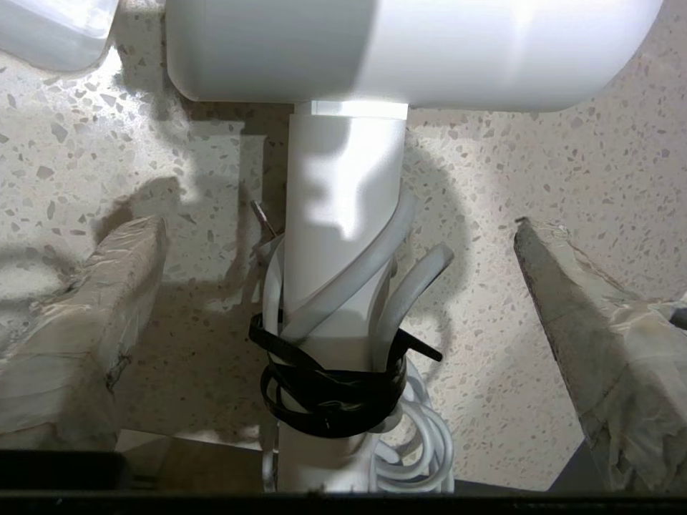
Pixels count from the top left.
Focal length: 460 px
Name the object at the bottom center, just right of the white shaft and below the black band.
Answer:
A coiled white cord.
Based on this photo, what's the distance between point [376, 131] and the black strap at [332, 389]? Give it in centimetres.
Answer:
7.3 cm.
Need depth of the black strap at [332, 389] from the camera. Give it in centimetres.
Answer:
13.5 cm.
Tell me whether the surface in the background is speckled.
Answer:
Yes, the surface is speckled.
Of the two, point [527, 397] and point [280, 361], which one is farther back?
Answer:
Point [527, 397].
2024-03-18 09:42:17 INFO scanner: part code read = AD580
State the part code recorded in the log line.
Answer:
The part code recorded is AD580.
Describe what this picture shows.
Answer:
A white T-shaped object with pale cords bound to it by a black strap lies on a speckled surface between two gripper fingers wrapped in worn, translucent material.
